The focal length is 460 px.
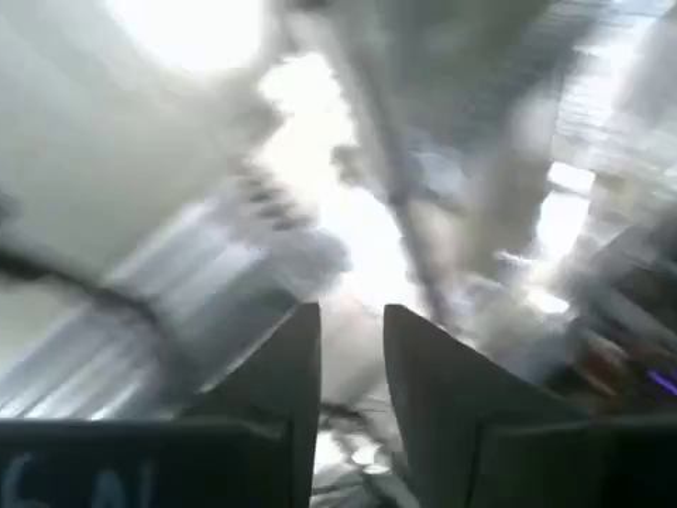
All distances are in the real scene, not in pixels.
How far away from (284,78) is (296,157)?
24.4cm

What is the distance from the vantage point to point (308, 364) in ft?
0.245

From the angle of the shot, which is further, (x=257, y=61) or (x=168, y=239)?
(x=168, y=239)

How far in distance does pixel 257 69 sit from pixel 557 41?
1.012 metres

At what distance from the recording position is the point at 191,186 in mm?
1143

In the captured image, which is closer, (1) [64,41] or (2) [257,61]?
(1) [64,41]

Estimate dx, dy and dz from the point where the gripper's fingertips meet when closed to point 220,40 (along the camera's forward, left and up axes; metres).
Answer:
(0.811, 0.246, 0.455)

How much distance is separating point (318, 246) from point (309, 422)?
1454mm

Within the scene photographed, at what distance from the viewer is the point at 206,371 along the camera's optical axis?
67.90 inches

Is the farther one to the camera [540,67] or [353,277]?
[353,277]

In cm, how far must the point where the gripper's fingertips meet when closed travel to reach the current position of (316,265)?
149.1

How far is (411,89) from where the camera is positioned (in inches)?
51.80

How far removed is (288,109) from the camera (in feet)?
3.624

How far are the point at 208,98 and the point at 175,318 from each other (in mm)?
758

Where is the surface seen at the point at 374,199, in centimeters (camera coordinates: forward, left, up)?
(149.3, -11.4, 17.6)

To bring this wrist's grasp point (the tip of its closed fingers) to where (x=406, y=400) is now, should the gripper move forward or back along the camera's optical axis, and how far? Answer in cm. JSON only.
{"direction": "back", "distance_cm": 2.1}

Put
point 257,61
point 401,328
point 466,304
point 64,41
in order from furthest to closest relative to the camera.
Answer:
point 466,304 → point 257,61 → point 64,41 → point 401,328

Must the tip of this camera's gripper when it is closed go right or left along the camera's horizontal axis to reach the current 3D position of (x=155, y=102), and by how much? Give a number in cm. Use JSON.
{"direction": "left", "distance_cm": 39.1}

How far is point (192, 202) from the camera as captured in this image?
3.871 ft

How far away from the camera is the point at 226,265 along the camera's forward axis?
141.4cm

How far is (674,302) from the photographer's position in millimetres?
2646

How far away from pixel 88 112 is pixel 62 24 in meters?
0.166

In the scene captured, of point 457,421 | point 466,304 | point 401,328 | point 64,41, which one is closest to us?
point 457,421

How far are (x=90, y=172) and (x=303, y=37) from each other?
0.562 metres

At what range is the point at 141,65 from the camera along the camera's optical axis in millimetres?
880

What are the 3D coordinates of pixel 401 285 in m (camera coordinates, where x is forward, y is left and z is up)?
(1.912, -0.257, -0.132)

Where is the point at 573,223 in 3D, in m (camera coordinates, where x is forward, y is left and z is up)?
(2.123, -1.064, 0.137)
